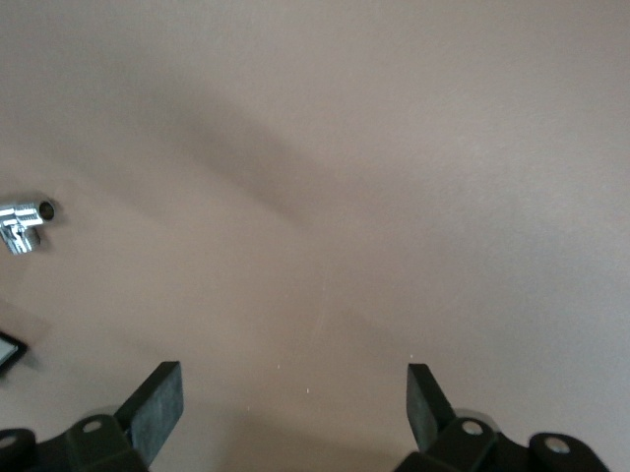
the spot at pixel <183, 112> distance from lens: 0.251 metres
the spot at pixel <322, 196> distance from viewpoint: 0.269 metres
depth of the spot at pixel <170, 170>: 0.266 metres
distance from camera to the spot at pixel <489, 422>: 0.341 metres
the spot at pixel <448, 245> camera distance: 0.279 metres
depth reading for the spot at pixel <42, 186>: 0.275 metres
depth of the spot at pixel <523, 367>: 0.318 metres
